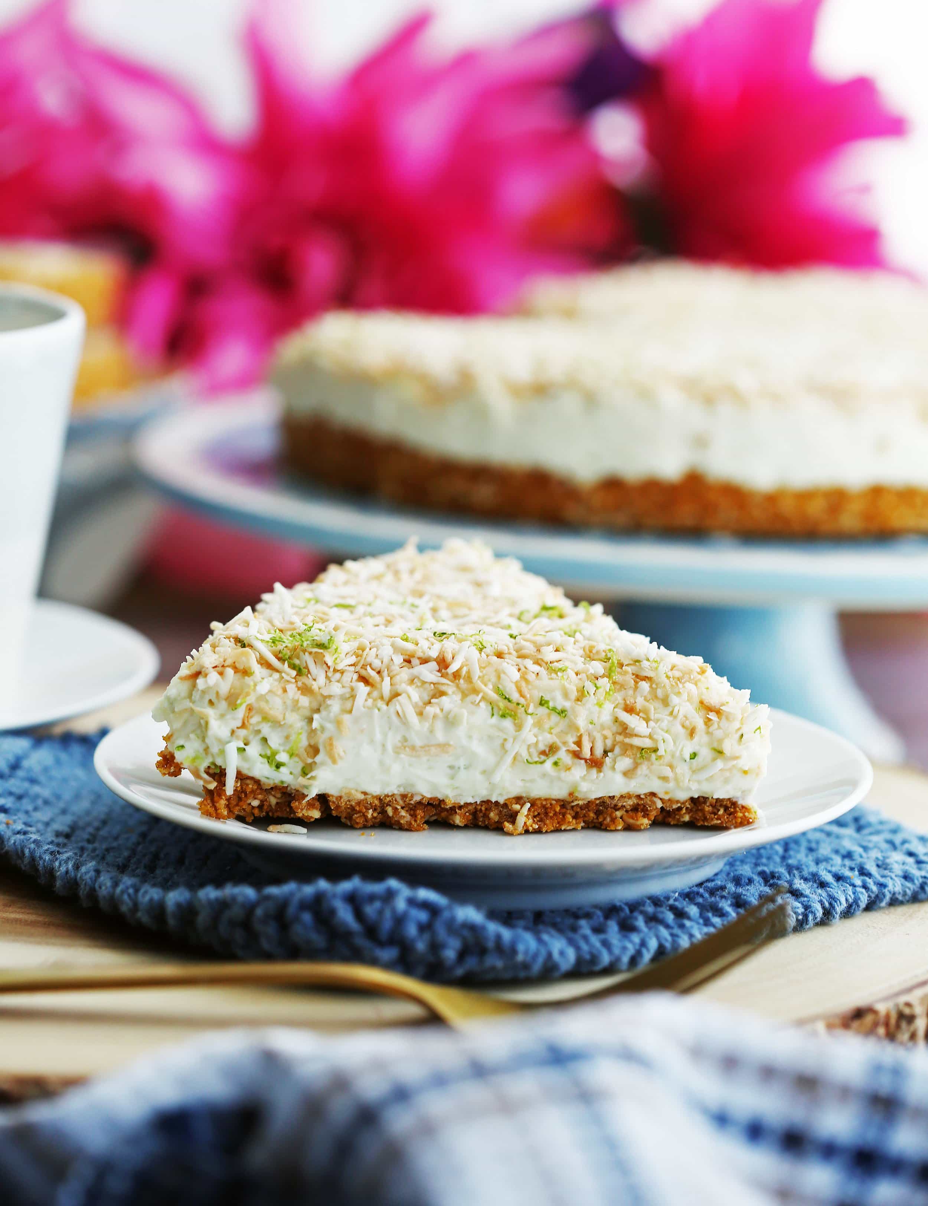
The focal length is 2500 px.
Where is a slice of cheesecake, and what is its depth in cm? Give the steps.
Position in the image: (453, 709)
Edges: (174, 685), (767, 733)
Size in pixels = sqrt((767 - 174)**2 + (733 - 685)**2) = 595 px
Actual size ~ 11.9 cm
Distance from the camera = focal length * actual size / size in pixels = 2500 * 11.9 / 595 = 50.0 cm
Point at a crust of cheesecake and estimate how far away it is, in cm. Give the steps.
Position in the image: (460, 814)
Edges: (157, 766), (755, 819)
Size in pixels = sqrt((755 - 157)**2 + (819 - 766)**2) = 600 px
Actual size ~ 12.1 cm
Distance from the camera = focal length * actual size / size in pixels = 2500 * 12.1 / 600 = 50.4 cm
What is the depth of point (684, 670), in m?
0.506
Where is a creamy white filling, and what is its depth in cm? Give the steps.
Position in the image: (469, 754)
Edges: (175, 744), (763, 763)
Size in pixels = sqrt((763 - 175)**2 + (763 - 744)**2) = 588 px
Actual size ~ 11.8 cm
Distance from the camera = focal length * actual size / size in pixels = 2500 * 11.8 / 588 = 50.2 cm
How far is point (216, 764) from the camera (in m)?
0.501
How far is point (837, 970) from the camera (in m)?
0.483
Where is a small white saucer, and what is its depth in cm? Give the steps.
Position in the image: (529, 856)
Edges: (113, 790), (867, 790)
Size in pixels = 867 - 113 = 754 px
Actual size ~ 14.8 cm
Distance from the camera = focal length * actual size / size in pixels = 2500 * 14.8 / 754 = 49.1 cm
